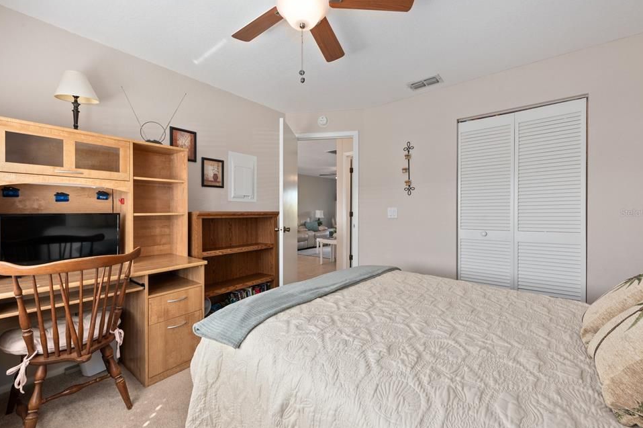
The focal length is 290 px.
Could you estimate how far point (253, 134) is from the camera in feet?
10.9

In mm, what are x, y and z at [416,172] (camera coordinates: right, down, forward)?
(1025, -452, 3183)

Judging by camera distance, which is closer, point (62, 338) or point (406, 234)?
point (62, 338)

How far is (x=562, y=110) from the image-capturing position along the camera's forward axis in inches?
95.0

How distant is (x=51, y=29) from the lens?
76.2 inches

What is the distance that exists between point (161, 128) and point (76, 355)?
1.80 meters

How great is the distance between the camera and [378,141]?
3.44 m

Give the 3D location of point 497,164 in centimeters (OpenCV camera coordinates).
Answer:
(162, -46, 272)

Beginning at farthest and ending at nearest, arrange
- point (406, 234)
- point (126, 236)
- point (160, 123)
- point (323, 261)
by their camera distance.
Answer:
point (323, 261)
point (406, 234)
point (160, 123)
point (126, 236)

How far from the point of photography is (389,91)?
9.96 feet

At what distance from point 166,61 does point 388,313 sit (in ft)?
8.47

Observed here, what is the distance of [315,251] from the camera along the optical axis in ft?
25.5

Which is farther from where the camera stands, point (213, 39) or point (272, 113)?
point (272, 113)

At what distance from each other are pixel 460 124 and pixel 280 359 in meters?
2.82

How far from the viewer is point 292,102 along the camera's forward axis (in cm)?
333

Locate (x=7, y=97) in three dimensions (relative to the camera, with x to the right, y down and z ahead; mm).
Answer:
(-1945, -720, 1783)

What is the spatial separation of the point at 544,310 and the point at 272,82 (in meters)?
2.69

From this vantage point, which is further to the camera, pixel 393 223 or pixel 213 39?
pixel 393 223

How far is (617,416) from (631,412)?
0.03 metres

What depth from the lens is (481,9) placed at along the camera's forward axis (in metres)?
1.80

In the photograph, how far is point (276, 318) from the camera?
1.24 m

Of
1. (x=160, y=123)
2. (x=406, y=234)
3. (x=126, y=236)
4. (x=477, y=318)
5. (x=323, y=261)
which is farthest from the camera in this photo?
(x=323, y=261)

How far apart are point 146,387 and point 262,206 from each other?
199 cm
